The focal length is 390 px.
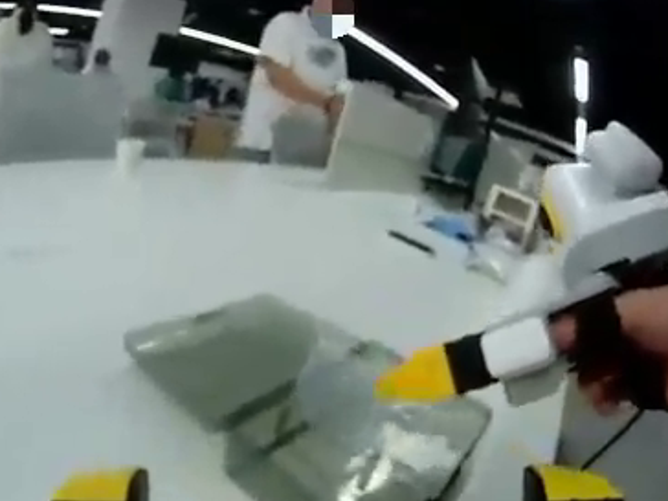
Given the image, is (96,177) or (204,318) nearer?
(204,318)

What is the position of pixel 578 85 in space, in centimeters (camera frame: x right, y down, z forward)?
(315.7, -227.9, 404.4)

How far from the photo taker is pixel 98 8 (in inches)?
151.36

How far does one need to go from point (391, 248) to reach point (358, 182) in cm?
65.6

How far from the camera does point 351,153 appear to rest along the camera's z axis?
4.247ft

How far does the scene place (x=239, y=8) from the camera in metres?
4.602

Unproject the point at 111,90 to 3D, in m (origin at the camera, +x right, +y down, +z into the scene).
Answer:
(-0.712, -0.545, 1.046)

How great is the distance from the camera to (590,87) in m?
3.956

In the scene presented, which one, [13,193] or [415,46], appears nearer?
[13,193]

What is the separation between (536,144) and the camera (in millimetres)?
4991

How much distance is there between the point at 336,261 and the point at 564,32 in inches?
173.70

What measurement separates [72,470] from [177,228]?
1.482 feet

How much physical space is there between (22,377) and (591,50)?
500.5 centimetres

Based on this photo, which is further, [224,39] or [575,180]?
[224,39]

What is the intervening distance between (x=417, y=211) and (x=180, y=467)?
1.210 metres

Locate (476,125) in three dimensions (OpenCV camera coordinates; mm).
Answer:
(845, -770, 2163)

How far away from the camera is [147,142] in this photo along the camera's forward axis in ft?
8.771

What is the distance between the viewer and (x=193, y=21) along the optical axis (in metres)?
4.453

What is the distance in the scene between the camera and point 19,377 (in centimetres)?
20.8

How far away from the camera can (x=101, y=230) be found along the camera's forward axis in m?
0.492

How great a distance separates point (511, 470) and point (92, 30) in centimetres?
602.0

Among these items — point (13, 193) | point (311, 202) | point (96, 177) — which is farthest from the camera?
point (311, 202)

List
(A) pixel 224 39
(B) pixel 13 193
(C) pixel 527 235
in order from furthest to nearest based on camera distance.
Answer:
1. (A) pixel 224 39
2. (C) pixel 527 235
3. (B) pixel 13 193
